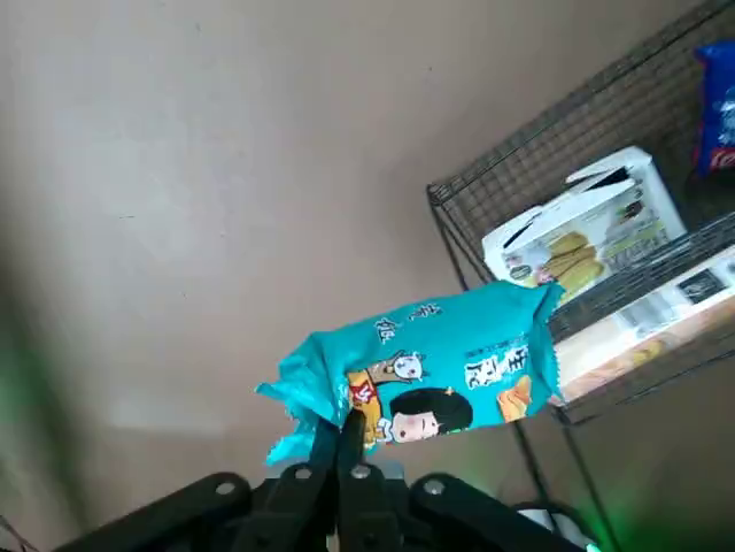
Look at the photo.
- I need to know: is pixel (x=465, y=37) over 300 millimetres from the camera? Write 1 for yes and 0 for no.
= 1
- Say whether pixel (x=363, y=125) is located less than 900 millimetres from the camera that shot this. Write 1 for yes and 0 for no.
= 1
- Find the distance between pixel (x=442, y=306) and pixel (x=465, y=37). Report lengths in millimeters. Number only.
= 311
